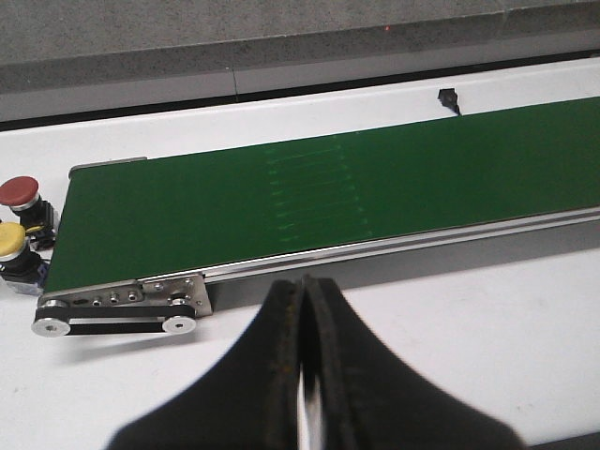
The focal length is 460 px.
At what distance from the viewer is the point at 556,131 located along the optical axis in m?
0.48

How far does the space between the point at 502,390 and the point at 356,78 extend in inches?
17.53

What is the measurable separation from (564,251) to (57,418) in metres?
0.49

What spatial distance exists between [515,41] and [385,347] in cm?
68.7

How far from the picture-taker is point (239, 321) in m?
0.43

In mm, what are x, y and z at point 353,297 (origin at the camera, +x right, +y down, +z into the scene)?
(51, 90, 441)

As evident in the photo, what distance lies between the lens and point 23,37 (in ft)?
2.00

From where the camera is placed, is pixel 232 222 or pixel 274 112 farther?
pixel 274 112

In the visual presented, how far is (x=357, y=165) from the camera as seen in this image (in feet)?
1.52

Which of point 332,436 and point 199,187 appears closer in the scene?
point 332,436

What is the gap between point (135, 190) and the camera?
1.477 feet

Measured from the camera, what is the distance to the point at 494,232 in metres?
0.41

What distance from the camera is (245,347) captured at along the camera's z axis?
84 millimetres

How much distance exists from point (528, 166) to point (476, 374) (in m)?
0.20

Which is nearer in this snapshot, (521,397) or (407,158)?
(521,397)

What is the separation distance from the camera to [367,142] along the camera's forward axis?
19.06 inches

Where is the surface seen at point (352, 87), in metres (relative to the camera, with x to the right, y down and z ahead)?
(0.075, -0.170, 0.672)

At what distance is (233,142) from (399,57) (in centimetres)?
26.0

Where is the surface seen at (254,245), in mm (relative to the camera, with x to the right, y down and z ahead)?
(-40, 36, 401)

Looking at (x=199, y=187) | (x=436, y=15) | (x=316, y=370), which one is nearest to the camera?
(x=316, y=370)

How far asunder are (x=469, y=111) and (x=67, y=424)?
57.2 cm

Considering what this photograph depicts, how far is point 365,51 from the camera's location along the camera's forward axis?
625 mm

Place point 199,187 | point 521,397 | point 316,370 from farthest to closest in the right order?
point 199,187 → point 521,397 → point 316,370
